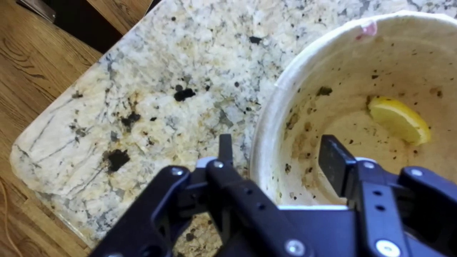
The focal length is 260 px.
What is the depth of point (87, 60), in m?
1.102
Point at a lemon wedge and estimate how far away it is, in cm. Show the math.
Position in the image: (400, 119)
Edges: (370, 99), (428, 141)
Apparent size = sqrt((428 - 370)^2 + (141 - 99)^2) = 72 px
Physical size: about 5.6 cm
Depth = focal length * physical size / apparent size = 260 * 5.6 / 72 = 20.2 cm
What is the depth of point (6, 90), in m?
1.085
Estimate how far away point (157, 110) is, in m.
0.222
